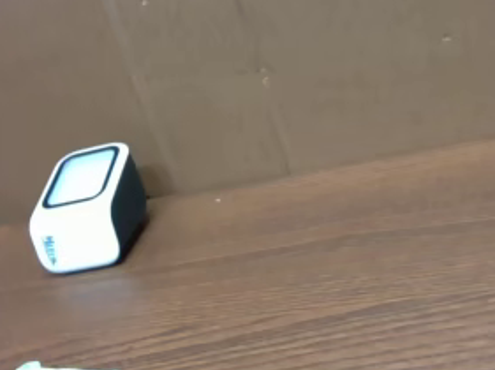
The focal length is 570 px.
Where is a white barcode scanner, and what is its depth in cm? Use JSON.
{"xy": [90, 212], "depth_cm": 54.9}
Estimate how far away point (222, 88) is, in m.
0.629
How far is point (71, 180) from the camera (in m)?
0.595
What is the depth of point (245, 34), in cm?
59.6
